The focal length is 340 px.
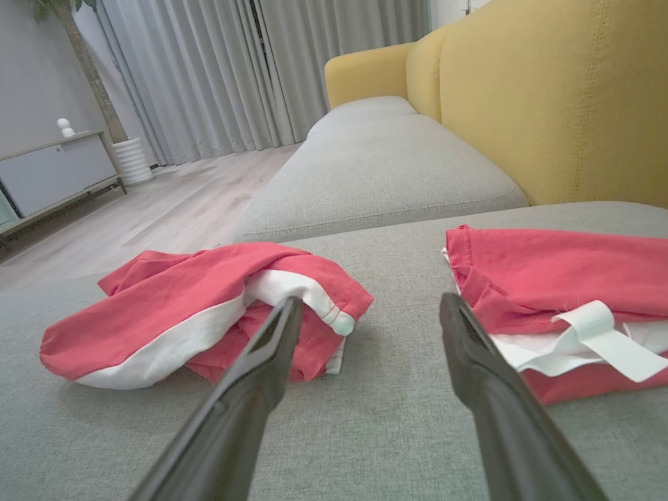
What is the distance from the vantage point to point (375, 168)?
0.726 metres

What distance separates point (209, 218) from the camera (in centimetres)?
191.1

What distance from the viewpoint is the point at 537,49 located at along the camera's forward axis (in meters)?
0.558

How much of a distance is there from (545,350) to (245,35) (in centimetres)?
380.8

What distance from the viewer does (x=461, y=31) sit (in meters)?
1.107

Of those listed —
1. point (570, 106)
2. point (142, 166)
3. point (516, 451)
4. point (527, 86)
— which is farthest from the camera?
point (142, 166)

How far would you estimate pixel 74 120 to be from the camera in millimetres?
2870

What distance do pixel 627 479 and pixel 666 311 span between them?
0.101m

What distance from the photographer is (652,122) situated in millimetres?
444

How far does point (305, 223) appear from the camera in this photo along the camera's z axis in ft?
2.030

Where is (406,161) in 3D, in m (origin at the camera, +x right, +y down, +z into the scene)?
(0.155, -0.188, 0.734)

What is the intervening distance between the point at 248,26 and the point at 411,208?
11.210ft

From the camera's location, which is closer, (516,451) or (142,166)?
(516,451)

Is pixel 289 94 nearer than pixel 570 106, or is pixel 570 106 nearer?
pixel 570 106

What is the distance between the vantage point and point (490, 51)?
79.0 cm

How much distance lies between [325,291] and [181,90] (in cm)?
392.2

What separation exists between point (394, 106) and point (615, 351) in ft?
6.365

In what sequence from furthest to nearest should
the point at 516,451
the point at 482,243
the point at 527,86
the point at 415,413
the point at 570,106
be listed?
the point at 527,86, the point at 570,106, the point at 482,243, the point at 415,413, the point at 516,451

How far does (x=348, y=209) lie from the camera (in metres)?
0.616

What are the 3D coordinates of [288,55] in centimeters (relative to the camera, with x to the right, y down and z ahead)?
(-41.1, -179.1, 333.8)

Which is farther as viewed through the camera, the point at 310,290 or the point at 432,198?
the point at 432,198

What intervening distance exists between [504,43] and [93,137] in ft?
9.445

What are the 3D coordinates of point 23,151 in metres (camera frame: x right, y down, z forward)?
(-1.784, -0.568, 2.118)
